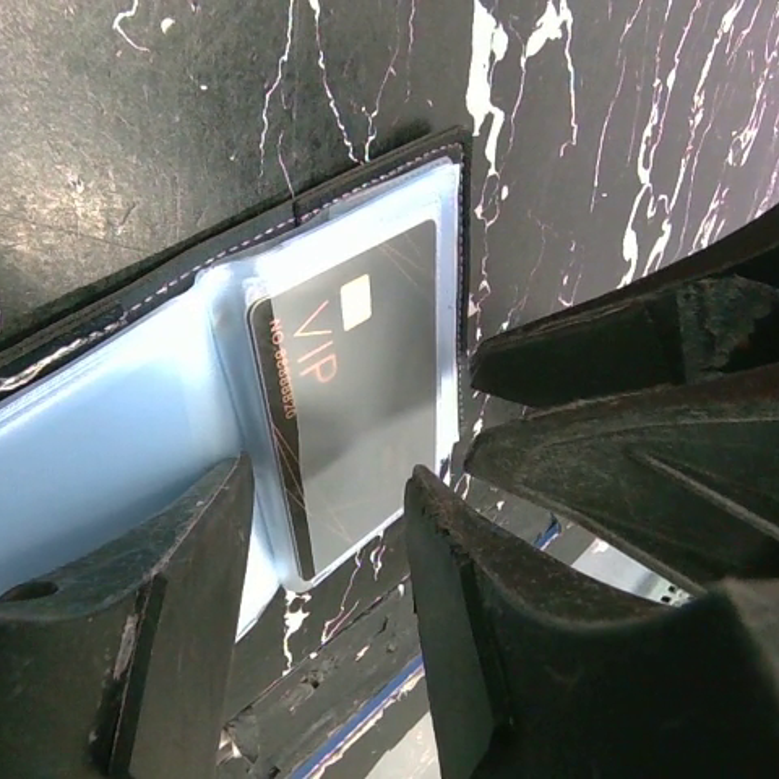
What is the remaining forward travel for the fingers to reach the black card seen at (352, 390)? approximately 16 mm
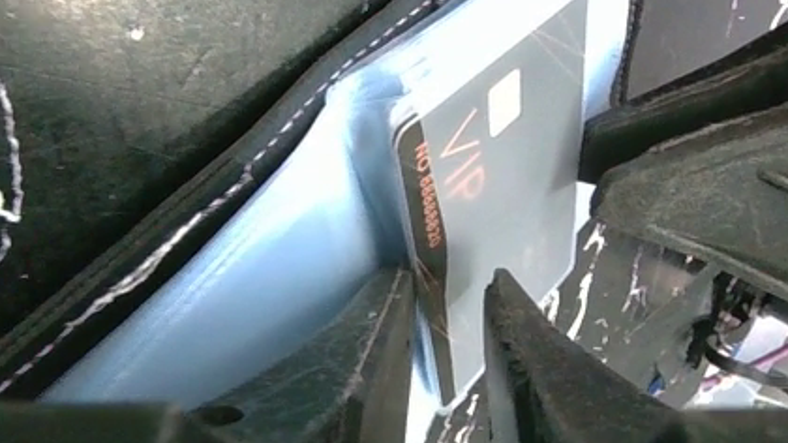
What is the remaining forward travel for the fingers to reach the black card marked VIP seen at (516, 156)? approximately 18 mm
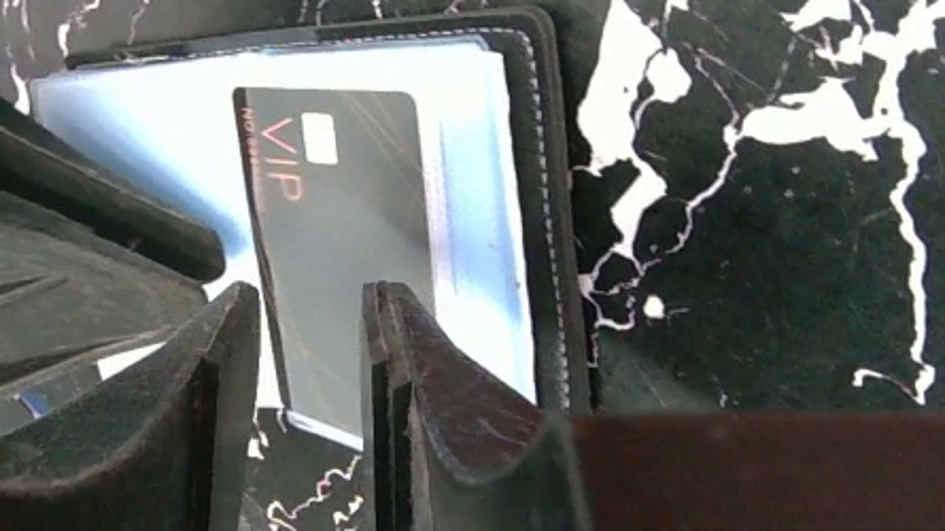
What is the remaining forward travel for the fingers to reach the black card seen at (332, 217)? approximately 33 mm
